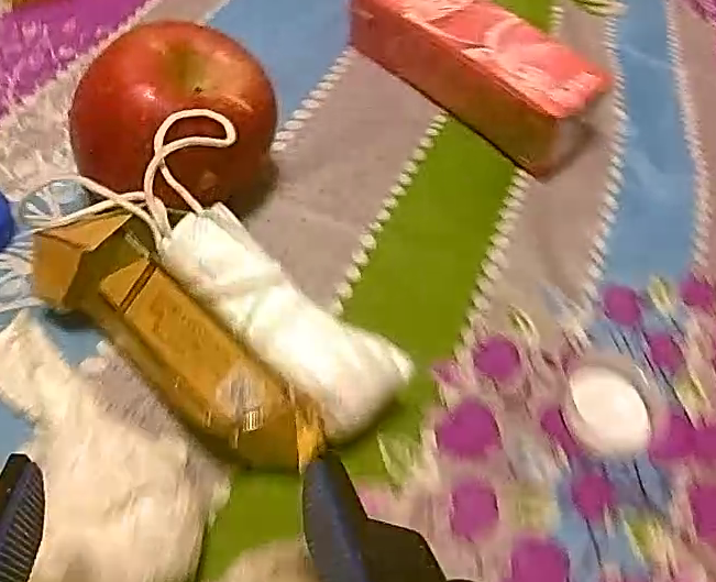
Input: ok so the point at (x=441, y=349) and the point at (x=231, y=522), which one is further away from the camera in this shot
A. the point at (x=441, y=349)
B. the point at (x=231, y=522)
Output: A
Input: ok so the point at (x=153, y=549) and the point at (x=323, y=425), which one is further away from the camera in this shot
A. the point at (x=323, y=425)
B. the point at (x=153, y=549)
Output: A
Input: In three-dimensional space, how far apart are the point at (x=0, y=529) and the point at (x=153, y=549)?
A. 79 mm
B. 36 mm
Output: A
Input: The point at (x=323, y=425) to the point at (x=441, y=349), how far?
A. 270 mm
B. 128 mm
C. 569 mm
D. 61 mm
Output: D
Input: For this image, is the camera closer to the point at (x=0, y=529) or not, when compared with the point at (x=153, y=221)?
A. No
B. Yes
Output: B
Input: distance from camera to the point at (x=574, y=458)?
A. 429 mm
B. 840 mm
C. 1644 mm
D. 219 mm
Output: D
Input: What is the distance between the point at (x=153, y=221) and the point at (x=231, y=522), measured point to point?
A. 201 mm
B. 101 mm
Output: B
